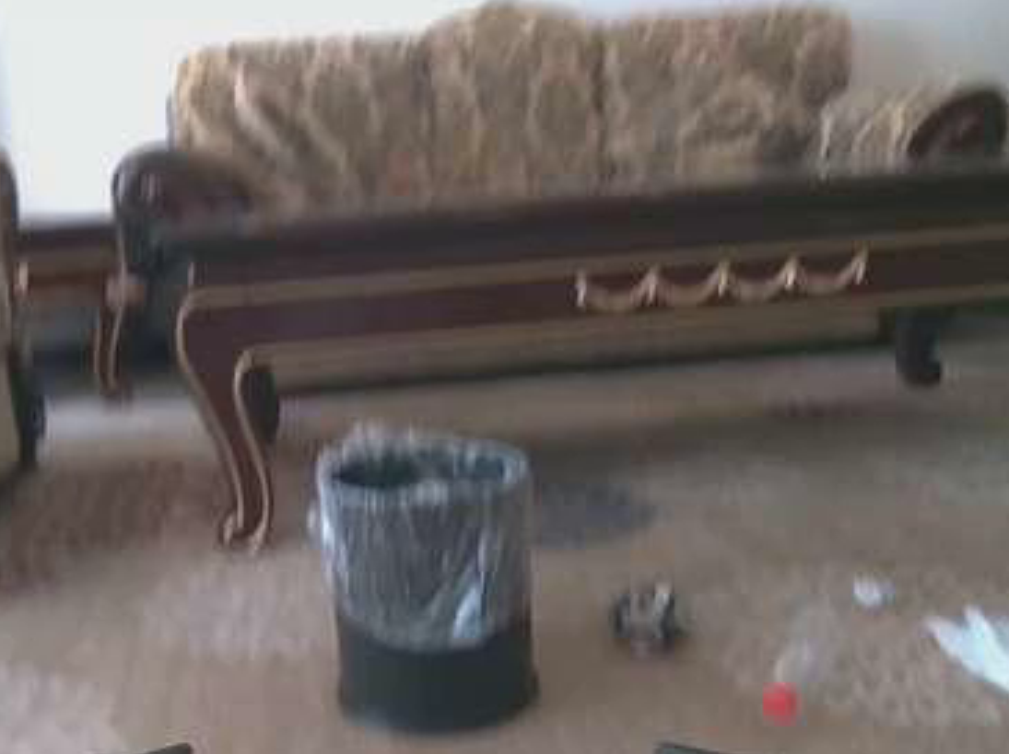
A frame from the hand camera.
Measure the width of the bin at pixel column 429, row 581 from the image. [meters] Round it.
About 0.21 meters, judging by the image.

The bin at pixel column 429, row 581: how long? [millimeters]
334 millimeters or so.

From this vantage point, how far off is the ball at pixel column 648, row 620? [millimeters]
It's 1262 millimeters away.

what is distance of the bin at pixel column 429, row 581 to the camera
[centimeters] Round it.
108 centimeters or so.

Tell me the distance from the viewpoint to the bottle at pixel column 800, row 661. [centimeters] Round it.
Around 114 centimeters.

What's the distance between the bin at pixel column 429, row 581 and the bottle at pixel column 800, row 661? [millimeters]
About 407 millimeters, straight-line.

